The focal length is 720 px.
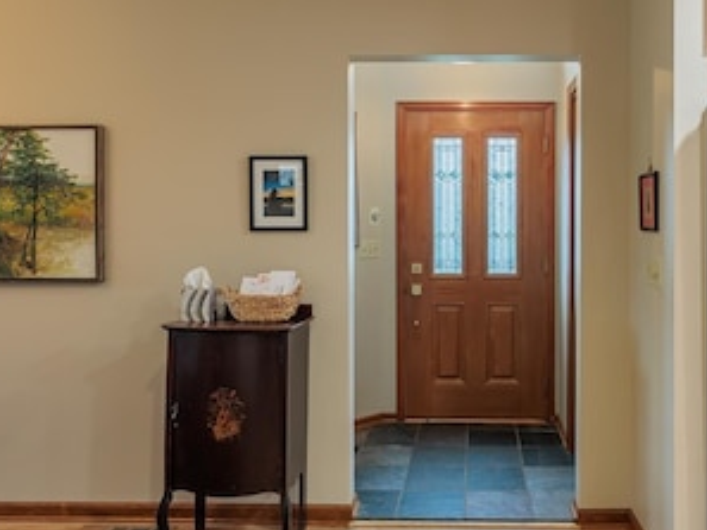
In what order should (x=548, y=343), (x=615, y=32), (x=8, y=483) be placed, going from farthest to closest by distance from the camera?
(x=548, y=343) → (x=8, y=483) → (x=615, y=32)

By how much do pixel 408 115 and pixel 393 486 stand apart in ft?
7.80

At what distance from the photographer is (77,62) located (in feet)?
11.3

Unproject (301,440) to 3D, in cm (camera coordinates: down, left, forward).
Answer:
(74, 20, 315)

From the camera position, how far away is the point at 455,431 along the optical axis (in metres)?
4.66

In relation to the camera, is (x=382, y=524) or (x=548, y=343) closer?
(x=382, y=524)

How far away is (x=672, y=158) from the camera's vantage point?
2420 millimetres

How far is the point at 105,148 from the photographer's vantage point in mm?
3434

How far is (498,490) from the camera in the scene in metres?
3.59

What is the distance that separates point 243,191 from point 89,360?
104 centimetres

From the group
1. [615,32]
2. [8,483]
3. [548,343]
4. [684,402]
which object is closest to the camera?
[684,402]

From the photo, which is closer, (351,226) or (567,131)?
(351,226)

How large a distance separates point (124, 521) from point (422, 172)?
104 inches

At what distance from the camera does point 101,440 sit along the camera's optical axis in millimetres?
3518

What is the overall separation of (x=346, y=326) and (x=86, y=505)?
56.2 inches

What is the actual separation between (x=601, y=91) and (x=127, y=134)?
7.01 feet

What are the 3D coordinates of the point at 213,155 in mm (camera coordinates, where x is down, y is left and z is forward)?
(-499, 611, 3375)

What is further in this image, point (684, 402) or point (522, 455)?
point (522, 455)

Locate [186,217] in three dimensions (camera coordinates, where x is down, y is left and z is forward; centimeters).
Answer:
(-22, 73, 341)

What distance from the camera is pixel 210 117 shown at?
3.37 meters

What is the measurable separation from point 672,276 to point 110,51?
261 cm

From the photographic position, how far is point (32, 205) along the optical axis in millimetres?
3483

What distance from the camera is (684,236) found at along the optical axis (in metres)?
2.39
